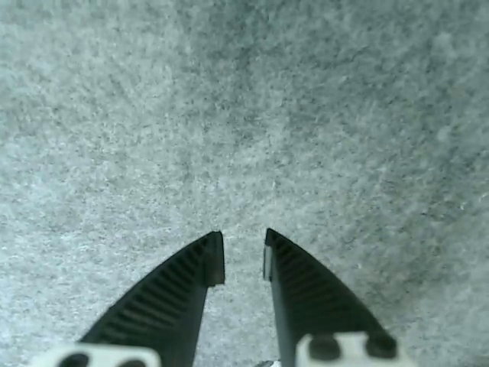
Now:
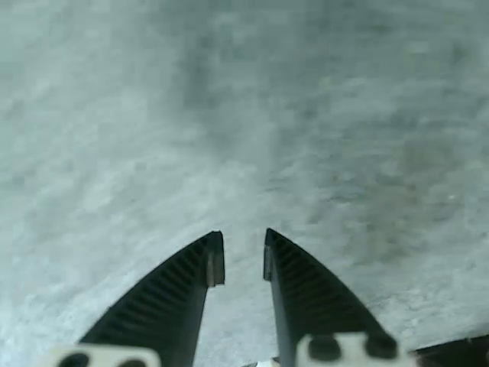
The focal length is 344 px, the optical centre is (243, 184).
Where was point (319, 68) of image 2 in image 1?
[480, 101]
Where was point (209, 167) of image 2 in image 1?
[356, 156]
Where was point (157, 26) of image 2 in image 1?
[395, 25]
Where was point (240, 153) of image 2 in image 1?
[386, 151]
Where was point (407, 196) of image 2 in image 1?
[478, 229]
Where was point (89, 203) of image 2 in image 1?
[241, 157]
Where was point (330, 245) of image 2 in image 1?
[401, 257]
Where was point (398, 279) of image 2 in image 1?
[431, 304]
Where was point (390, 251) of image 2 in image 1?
[441, 275]
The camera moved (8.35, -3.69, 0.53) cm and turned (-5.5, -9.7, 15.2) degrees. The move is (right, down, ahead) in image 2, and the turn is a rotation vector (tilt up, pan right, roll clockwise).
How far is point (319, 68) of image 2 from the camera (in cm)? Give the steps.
Match in image 1: (480, 101)
Lens distortion: small
With the camera's turn undone = (480, 101) rotated by (5.5, 9.7, -15.2) degrees = (547, -30)
Parallax in x = 547 − 319 = 228 px
Pixels from centre = 547 − 243 = 304 px
Depth = (focal length × move right − pixels from centre × move ahead) / parallax = (344 × 8.35 − 304 × 0.53) / 228 = (2872.4 − 161.12) / 228 = 2711.28 / 228 = 11.9 cm
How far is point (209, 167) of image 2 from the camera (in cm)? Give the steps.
Match in image 1: (356, 156)
Lens distortion: small
With the camera's turn undone = (356, 156) rotated by (5.5, 9.7, -15.2) degrees = (410, 80)
Parallax in x = 410 − 209 = 201 px
Pixels from centre = 410 − 243 = 167 px
Depth = (focal length × move right − pixels from centre × move ahead) / parallax = (344 × 8.35 − 167 × 0.53) / 201 = (2872.4 − 88.51) / 201 = 2783.89 / 201 = 13.9 cm
